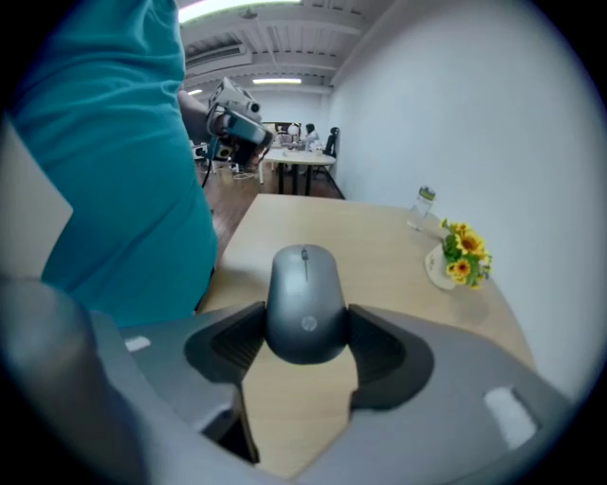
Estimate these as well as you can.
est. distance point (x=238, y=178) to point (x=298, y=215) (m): 3.169
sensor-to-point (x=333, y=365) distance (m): 0.180
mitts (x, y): mitts not visible
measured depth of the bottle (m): 0.461
